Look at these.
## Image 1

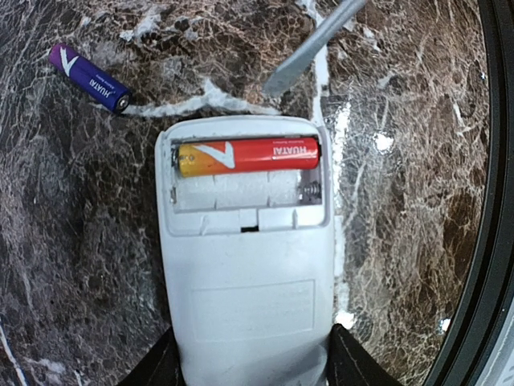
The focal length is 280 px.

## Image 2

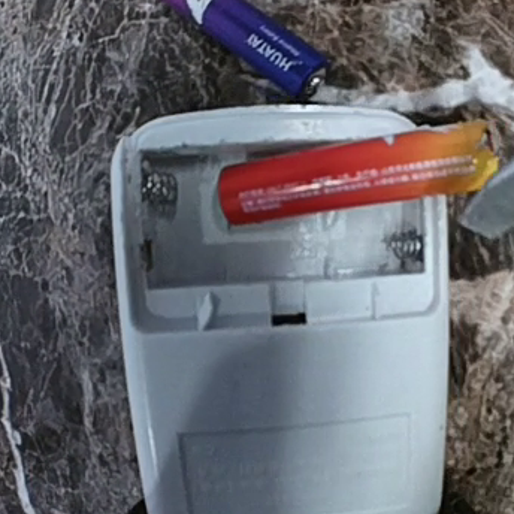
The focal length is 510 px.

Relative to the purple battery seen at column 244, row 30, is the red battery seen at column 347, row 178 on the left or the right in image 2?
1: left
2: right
2: right
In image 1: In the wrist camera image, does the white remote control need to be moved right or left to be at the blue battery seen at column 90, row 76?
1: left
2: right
1: left
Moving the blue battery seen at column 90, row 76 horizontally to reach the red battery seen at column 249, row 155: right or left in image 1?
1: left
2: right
2: right
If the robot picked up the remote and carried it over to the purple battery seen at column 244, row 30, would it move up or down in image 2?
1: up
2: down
1: up
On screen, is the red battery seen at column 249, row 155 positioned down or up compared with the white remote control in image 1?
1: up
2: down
1: up
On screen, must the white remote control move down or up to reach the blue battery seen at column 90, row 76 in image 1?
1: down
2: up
2: up
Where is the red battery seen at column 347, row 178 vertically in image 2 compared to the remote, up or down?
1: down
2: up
2: up
